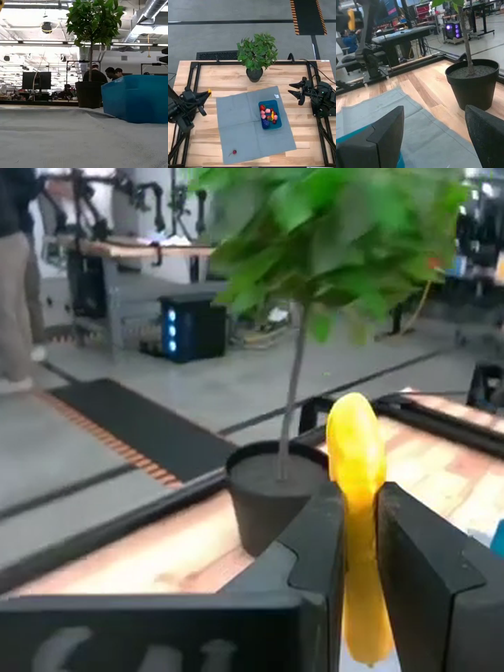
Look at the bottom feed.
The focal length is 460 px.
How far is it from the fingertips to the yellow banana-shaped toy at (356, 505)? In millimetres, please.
Around 9mm.
